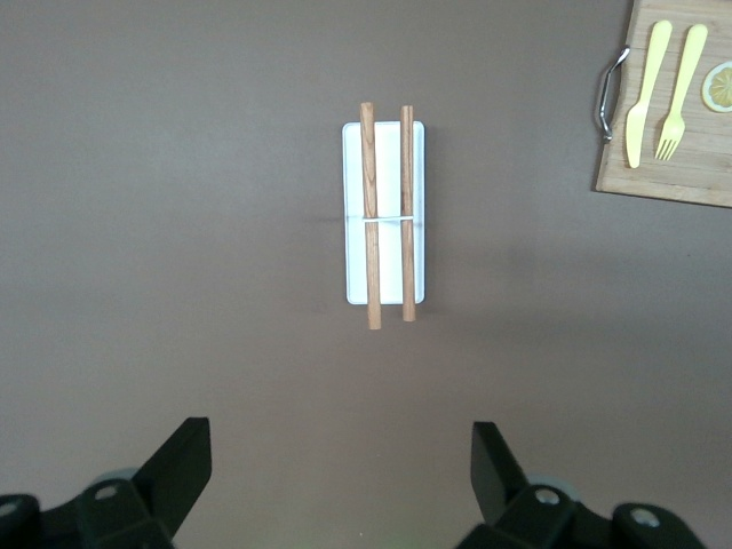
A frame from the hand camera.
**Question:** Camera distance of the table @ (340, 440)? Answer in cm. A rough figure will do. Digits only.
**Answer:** 66

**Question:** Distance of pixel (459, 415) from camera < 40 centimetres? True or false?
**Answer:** false

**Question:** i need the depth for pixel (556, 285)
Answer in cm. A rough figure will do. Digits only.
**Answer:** 61

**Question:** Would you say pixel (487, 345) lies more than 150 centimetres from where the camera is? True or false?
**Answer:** false

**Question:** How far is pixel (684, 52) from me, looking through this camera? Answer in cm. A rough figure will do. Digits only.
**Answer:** 54

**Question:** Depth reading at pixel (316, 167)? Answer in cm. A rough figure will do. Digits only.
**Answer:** 59

